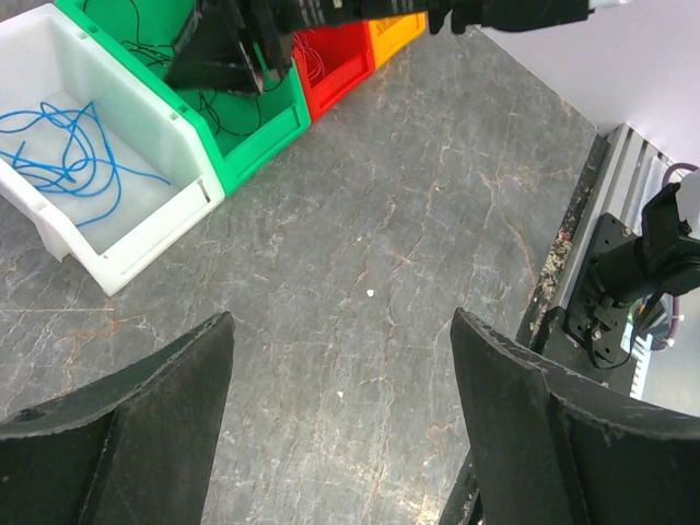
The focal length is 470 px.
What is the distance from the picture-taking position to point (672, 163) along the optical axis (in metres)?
0.730

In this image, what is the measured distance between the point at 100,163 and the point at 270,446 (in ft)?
0.877

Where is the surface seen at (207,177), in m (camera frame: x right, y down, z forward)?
(-0.111, -0.066, 0.365)

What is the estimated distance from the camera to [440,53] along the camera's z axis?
625 mm

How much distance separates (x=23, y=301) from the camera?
331 mm

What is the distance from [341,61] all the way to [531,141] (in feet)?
0.908

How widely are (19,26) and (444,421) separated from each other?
44.9cm

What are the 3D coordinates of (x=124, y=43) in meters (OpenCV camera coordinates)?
(-0.200, -0.194, 0.413)

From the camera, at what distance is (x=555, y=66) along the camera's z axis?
691mm

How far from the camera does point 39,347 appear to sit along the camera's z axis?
1.064ft

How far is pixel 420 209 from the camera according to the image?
1.652 feet

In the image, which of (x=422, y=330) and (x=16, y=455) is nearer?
(x=16, y=455)

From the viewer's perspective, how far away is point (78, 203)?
368 millimetres

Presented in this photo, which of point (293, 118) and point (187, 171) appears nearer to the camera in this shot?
point (187, 171)

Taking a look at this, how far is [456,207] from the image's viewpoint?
0.524 meters

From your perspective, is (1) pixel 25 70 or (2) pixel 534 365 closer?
(2) pixel 534 365

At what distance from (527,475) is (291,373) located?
310 millimetres

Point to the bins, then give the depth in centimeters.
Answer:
(164, 235), 35.1 centimeters
